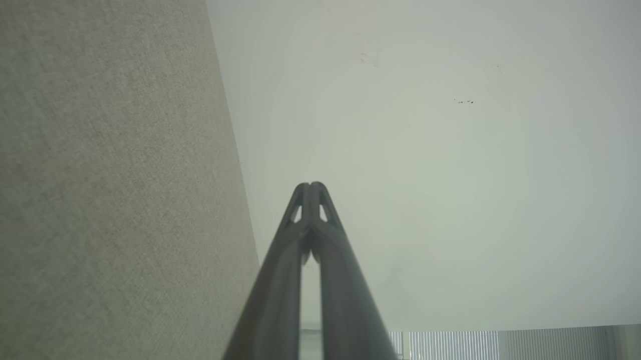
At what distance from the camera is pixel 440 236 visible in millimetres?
788

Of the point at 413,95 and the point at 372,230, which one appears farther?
the point at 372,230

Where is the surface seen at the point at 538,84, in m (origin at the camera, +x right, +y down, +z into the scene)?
(0.517, -0.206, 0.552)

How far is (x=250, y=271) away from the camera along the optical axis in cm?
47.1

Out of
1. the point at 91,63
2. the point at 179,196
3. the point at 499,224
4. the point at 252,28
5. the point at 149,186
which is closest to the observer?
the point at 91,63

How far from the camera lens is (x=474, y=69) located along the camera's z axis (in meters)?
0.537

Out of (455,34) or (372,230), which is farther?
(372,230)

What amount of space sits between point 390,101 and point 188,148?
47.1cm

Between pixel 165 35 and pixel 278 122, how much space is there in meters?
0.393

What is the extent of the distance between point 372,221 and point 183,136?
666 mm

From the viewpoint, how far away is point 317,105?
0.585 metres

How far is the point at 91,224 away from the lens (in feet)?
0.476

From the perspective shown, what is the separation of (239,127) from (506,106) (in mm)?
659

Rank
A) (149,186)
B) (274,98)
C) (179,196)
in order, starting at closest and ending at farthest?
(149,186)
(179,196)
(274,98)

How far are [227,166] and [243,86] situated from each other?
269 millimetres

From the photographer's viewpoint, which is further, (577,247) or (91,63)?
(577,247)

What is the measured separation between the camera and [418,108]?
593mm

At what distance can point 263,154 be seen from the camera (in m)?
0.658

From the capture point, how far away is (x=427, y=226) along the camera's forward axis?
30.14 inches

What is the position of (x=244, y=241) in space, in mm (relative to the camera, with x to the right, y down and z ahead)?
(-132, 124, 437)

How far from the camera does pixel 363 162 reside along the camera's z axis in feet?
2.221

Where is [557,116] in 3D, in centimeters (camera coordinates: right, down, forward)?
(60.5, -14.1, 59.2)

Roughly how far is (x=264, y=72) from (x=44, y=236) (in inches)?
19.40
